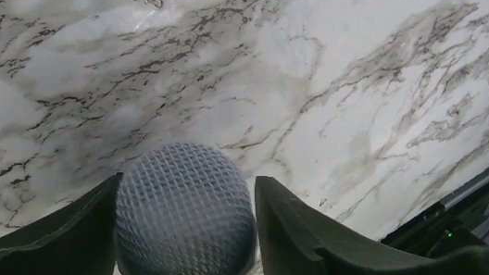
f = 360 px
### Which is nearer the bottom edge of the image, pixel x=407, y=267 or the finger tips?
Pixel x=407, y=267.

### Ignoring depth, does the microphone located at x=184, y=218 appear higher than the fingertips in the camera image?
No.

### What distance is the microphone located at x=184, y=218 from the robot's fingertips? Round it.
3 cm.

